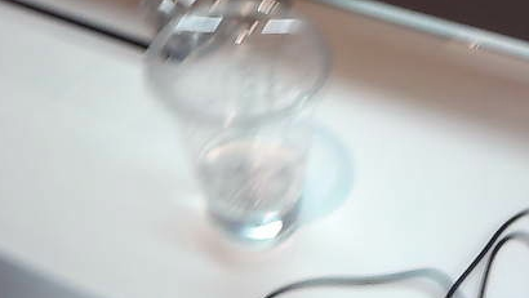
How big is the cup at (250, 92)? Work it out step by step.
True size ≈ 13.5 cm
Edge pixels: (212, 4), (300, 203)
Size in the image = √((300 − 212)² + (203 − 4)²) = 218 px
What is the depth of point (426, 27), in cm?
54.9
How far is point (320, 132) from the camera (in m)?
0.463
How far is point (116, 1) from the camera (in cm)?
57.6
